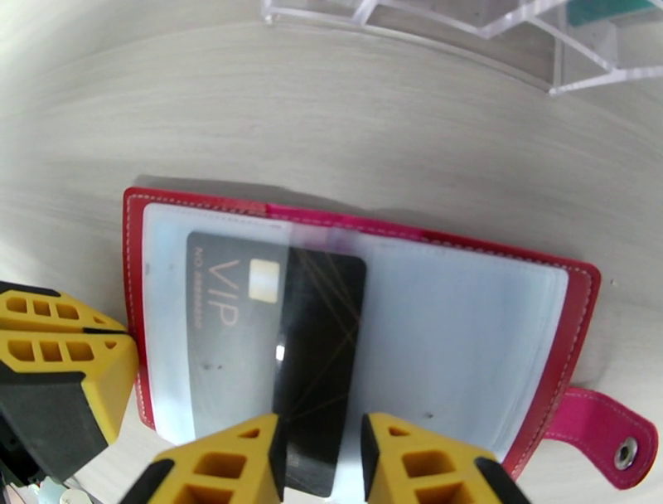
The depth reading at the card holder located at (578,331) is 7.7 cm.
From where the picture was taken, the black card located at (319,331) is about 9.2 cm away.
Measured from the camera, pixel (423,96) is 8.6 cm away.
